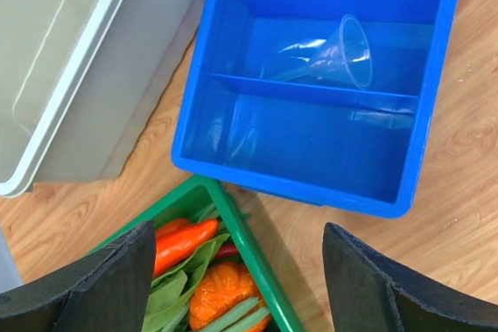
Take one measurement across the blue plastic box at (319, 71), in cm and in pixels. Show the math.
True size: about 19.6 cm
Edges: (196, 44), (435, 97)
Size in the image = sqrt((435 - 196)^2 + (97 - 44)^2) = 245 px
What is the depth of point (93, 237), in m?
0.473
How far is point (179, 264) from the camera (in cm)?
34.0
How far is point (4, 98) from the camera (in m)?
0.471
